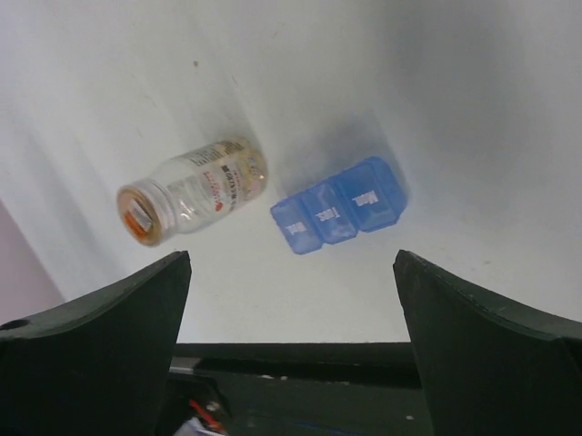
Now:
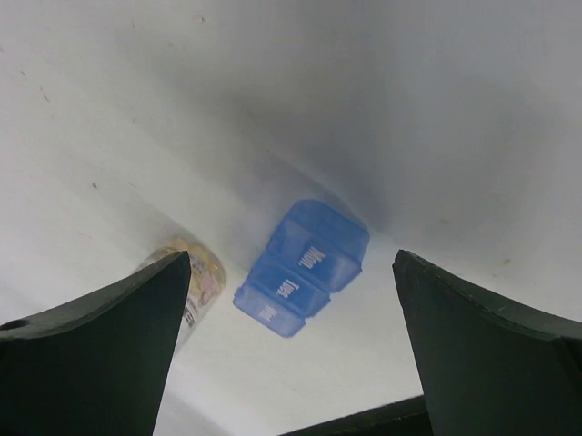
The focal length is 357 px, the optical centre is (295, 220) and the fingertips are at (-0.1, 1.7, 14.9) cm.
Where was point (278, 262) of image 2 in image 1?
[336, 191]
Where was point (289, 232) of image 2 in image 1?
[356, 174]
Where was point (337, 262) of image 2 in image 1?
[382, 209]
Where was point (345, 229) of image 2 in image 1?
[396, 189]
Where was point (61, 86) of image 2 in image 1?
out of view
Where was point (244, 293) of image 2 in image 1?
[286, 205]
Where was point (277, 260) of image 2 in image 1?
[336, 190]
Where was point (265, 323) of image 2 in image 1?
[286, 235]
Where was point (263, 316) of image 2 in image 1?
[289, 229]
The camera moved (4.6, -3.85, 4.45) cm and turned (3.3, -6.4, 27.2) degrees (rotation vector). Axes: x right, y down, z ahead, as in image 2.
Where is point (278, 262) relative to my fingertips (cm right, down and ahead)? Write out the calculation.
Match in image 1: (336, 191)
Lens distortion: small
Corrected for the turn = (336, 191) rotated by (-3.3, 6.4, -27.2) degrees = (362, 185)
Parallax in x = 362 − 278 = 84 px
Pixels from centre = 362 − 295 = 67 px
Depth = (focal length × move right − pixels from centre × move ahead) / parallax = (357 × 4.6 − 67 × 4.45) / 84 = (1642.2 − 298.15) / 84 = 1344.05 / 84 = 16.0 cm
Right of the camera = (x − centre x) × depth / focal length = (278 − 295) × 16.0 / 357 = -0.8 cm
Down from the camera = (y − centre y) × depth / focal length = (262 − 220) × 16.0 / 357 = 1.9 cm
From the fingertips = (right, down, depth) − fingertips = (-0.8, 1.9, 16.0) − (-0.1, 1.7, 14.9) = (-0.7, 0.2, 1.1) cm
If I closed now, would that point be between the fingertips? maybe
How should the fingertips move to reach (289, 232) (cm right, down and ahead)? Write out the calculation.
Match in image 1: (356, 174)
Lens distortion: small
Corrected for the turn = (356, 174) rotated by (-3.3, 6.4, -27.2) degrees = (372, 161)
Parallax in x = 372 − 289 = 83 px
Pixels from centre = 372 − 295 = 77 px
Depth = (focal length × move right − pixels from centre × move ahead) / parallax = (357 × 4.6 − 77 × 4.45) / 83 = (1642.2 − 342.65) / 83 = 1299.55 / 83 = 15.7 cm
Right of the camera = (x − centre x) × depth / focal length = (289 − 295) × 15.7 / 357 = -0.3 cm
Down from the camera = (y − centre y) × depth / focal length = (232 − 220) × 15.7 / 357 = 0.5 cm
From the fingertips = (right, down, depth) − fingertips = (-0.3, 0.5, 15.7) − (-0.1, 1.7, 14.9) = (-0.2, -1.2, 0.8) cm
If I closed now, would that point be between the fingertips? maybe
